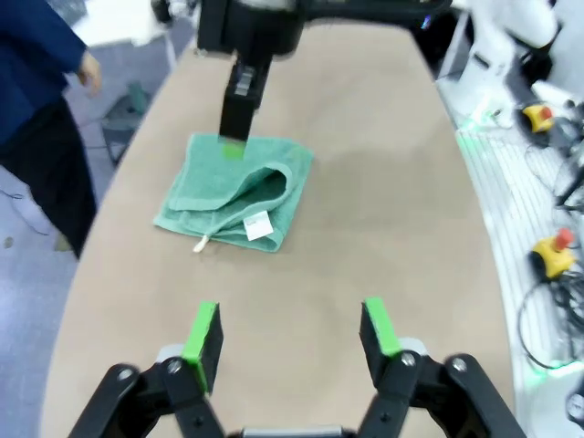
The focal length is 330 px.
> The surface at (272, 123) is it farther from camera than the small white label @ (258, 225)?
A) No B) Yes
B) Yes
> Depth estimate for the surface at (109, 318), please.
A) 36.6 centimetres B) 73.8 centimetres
A) 36.6 centimetres
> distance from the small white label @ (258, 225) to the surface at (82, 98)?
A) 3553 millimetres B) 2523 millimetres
B) 2523 millimetres
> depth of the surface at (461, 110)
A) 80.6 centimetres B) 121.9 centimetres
A) 80.6 centimetres
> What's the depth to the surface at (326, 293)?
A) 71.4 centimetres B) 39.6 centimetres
B) 39.6 centimetres
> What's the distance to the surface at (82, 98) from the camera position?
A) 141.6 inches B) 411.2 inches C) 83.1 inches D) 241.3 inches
C) 83.1 inches
